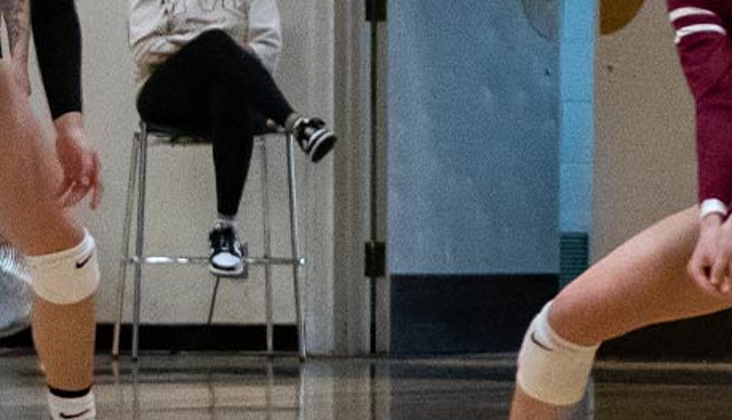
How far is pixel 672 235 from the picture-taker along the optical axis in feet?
30.4

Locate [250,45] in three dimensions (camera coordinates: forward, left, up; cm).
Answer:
(2238, 52, 74)

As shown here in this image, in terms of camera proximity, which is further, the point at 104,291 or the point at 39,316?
the point at 104,291

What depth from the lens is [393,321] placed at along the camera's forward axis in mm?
23719

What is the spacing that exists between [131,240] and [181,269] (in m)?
0.36

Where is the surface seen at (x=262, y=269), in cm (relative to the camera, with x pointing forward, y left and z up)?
(2344, 48, -28)

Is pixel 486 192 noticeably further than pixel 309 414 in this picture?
Yes

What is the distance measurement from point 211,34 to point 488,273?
341cm

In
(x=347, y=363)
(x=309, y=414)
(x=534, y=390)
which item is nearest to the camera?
(x=534, y=390)

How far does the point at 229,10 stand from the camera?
2244 cm

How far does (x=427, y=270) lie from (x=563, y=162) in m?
4.86

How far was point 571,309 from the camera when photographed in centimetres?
940

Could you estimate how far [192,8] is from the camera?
73.6ft

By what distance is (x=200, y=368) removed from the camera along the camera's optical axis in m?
21.1

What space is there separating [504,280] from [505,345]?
12.9 inches

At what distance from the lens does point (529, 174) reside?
2517 cm

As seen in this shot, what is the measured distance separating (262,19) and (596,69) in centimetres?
190

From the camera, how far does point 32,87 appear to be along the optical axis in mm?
23762

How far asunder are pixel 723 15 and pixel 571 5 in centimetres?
2001

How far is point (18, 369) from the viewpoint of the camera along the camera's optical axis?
20.8m

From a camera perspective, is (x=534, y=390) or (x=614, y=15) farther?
(x=614, y=15)

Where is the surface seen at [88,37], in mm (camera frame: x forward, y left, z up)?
(23844, 1322, 823)

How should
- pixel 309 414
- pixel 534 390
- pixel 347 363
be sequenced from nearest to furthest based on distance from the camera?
pixel 534 390 → pixel 309 414 → pixel 347 363
